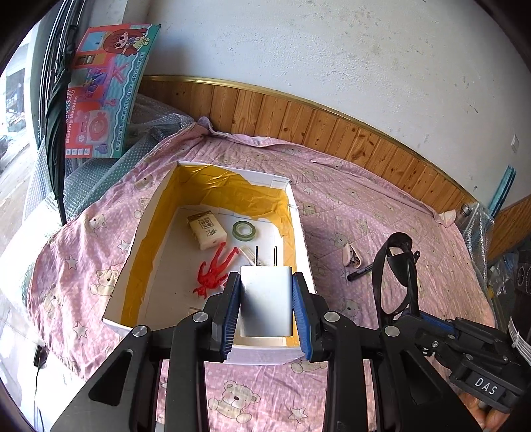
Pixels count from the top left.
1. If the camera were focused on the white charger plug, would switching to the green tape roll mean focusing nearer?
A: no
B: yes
A
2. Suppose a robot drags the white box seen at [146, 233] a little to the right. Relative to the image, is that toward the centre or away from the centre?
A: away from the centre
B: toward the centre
B
